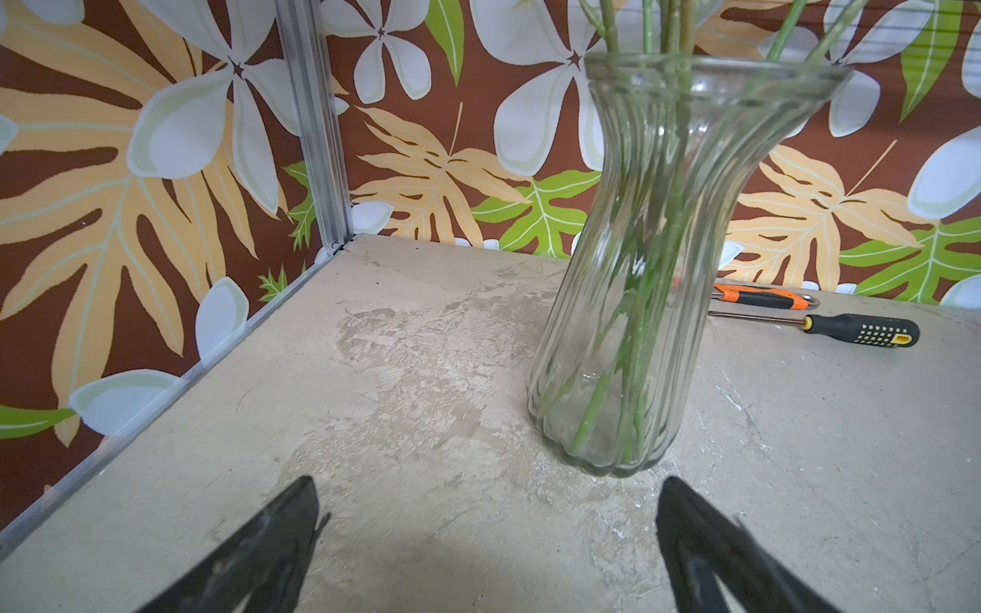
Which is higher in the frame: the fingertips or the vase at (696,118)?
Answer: In the frame, the vase at (696,118) appears higher than the fingertips.
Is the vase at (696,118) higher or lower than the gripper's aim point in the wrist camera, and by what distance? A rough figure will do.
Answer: 9 centimetres up in the tool frame.
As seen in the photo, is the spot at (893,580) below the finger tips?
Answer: Yes.
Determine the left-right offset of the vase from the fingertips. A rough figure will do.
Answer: Close to 8 centimetres right.
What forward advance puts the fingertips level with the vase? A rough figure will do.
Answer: Roughly 8 centimetres.
